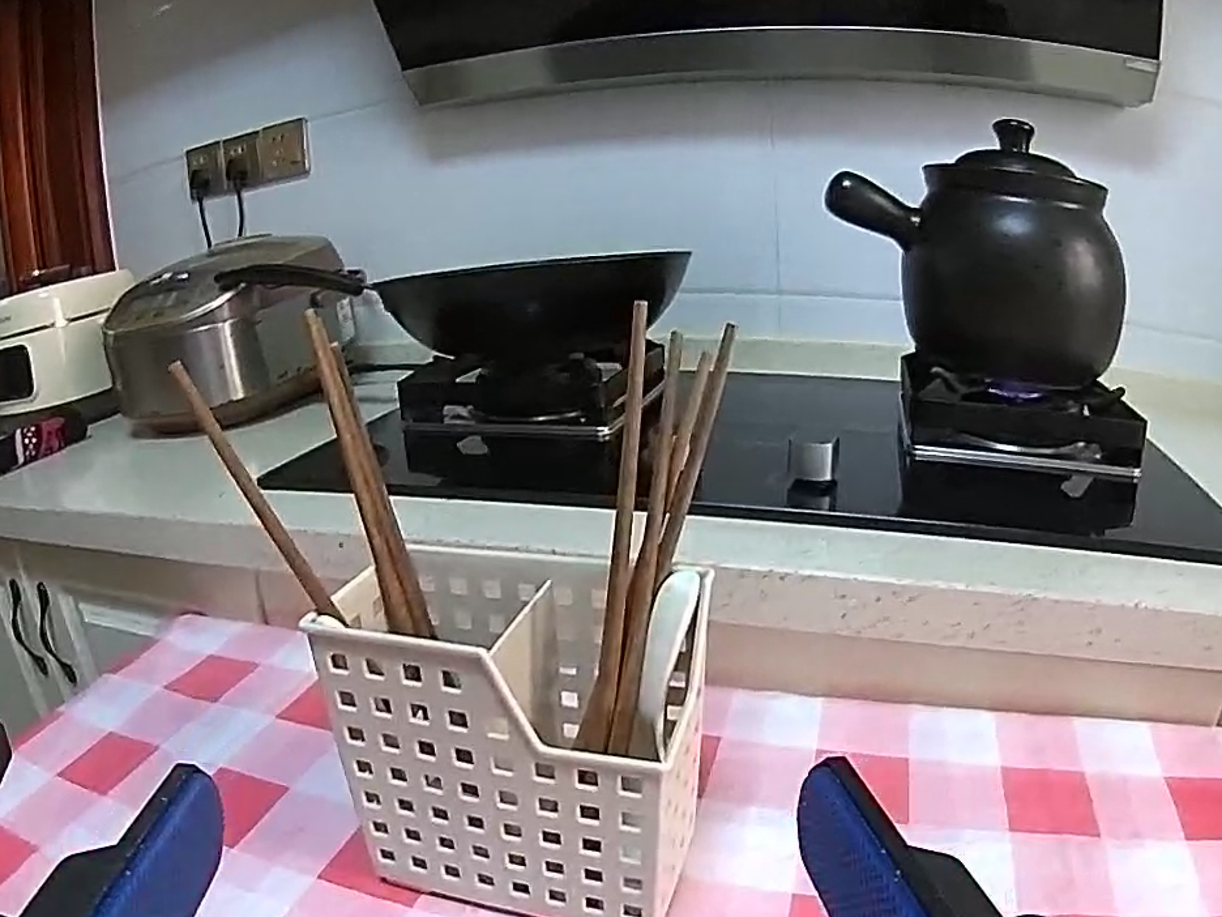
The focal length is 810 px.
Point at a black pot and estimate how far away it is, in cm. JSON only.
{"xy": [1016, 286], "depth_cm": 50.9}
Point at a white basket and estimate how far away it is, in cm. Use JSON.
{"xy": [473, 787], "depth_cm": 32.0}
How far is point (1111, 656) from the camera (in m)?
0.369
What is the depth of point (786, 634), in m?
0.465
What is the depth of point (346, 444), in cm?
34.3
